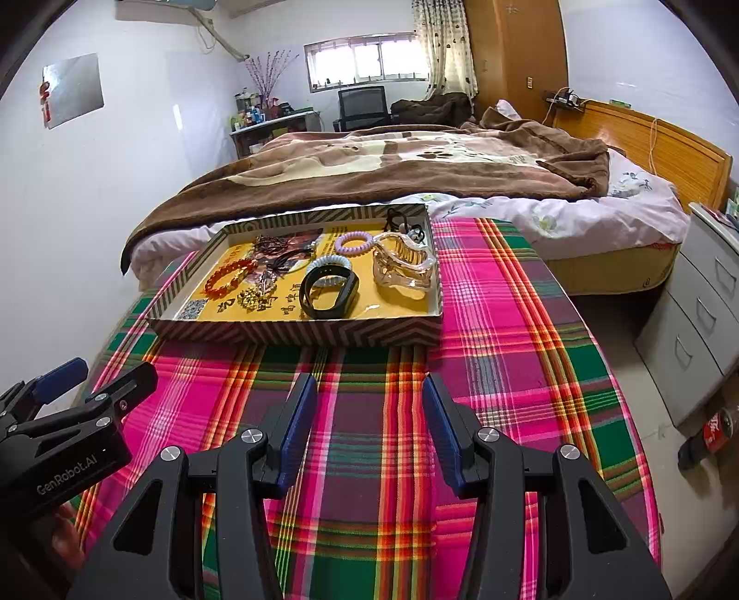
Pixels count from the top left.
* **camera range to the spot at pixel 259,344:** 25.5 centimetres
* **est. distance the spot at pixel 366,220 to the spot at pixel 372,112:** 238.5 centimetres
* **estimated depth of the spot at pixel 491,361:** 21.1 centimetres
* **the spot at pixel 372,112 depth (from camera):** 211.5 centimetres
* **excess range of the spot at pixel 158,175 relative to the spot at pixel 366,220:** 85.9 centimetres
* **the spot at pixel 539,143 distance from lens:** 104.6 centimetres
* **depth of the spot at pixel 207,155:** 170.6 centimetres
